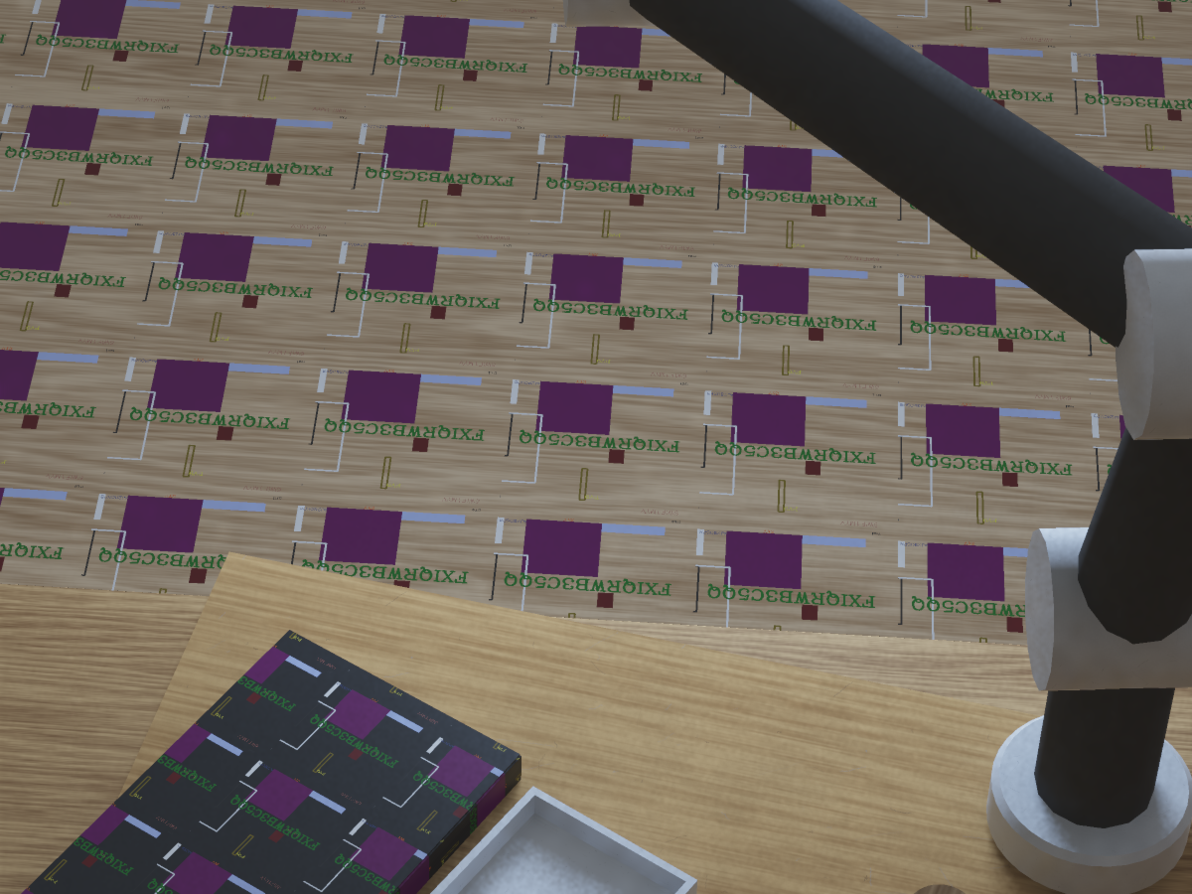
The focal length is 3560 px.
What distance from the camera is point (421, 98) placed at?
378.9 centimetres

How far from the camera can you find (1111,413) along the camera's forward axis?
11.389 ft

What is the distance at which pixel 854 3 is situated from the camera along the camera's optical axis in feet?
12.876

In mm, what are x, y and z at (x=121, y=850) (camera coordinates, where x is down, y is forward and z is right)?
(218, 1927, -256)

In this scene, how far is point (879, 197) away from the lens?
3.693 meters

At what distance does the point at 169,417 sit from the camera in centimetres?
343.6

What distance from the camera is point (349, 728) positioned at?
1993 millimetres

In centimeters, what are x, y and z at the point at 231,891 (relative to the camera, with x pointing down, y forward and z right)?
(23.8, 190.9, -19.5)

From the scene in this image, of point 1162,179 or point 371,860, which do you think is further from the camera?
point 1162,179

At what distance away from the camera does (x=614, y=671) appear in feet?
6.745

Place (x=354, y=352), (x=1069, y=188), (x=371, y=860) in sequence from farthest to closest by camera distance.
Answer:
(x=354, y=352) > (x=371, y=860) > (x=1069, y=188)

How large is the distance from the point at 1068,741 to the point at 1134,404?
345 mm

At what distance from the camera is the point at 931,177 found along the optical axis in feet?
5.693

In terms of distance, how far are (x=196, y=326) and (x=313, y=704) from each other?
5.134ft

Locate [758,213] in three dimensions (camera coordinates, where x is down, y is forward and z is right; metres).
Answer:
(-0.241, 3.671, 0.167)

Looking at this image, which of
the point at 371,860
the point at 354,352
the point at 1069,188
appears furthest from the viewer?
the point at 354,352

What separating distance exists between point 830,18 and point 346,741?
0.489 metres

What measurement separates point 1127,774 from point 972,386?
1605mm

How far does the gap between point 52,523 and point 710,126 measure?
869mm

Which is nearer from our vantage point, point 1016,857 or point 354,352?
point 1016,857

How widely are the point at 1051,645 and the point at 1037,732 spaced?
0.558ft

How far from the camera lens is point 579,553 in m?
3.320
